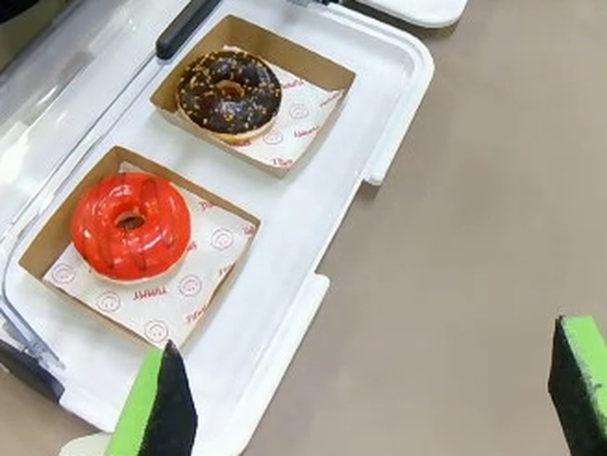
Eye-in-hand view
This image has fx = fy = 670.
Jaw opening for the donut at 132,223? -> About 9.3 centimeters across.
